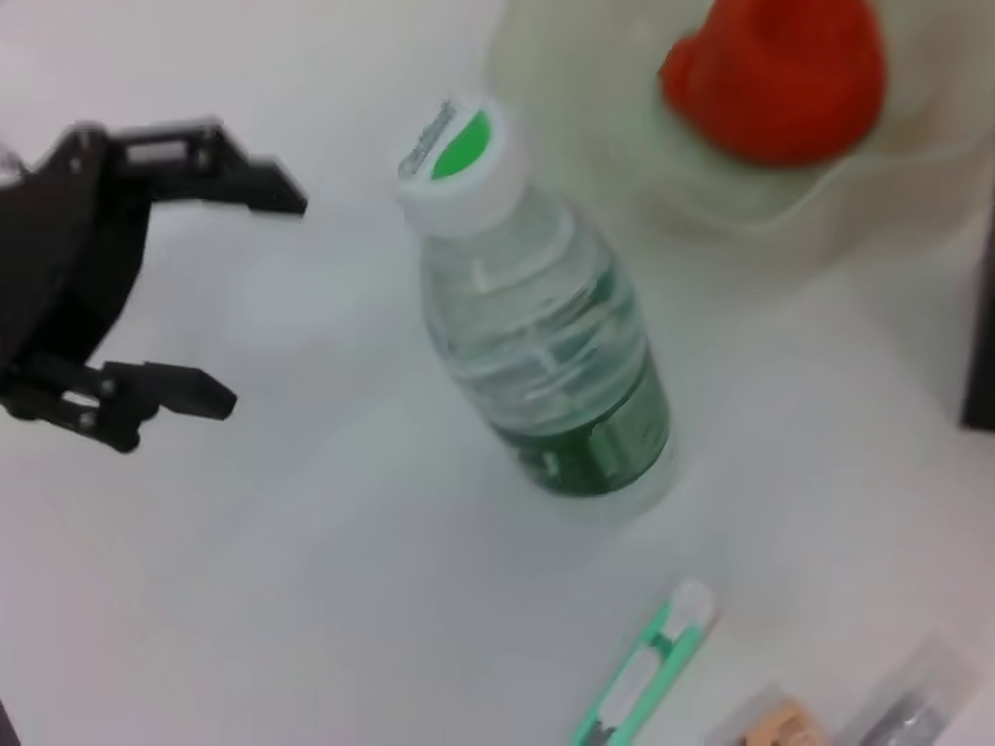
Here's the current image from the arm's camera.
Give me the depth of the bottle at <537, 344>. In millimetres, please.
244
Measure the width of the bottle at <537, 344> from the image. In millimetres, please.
56
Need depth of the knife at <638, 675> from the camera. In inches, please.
12.1
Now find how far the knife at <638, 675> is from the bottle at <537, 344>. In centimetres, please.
12.9
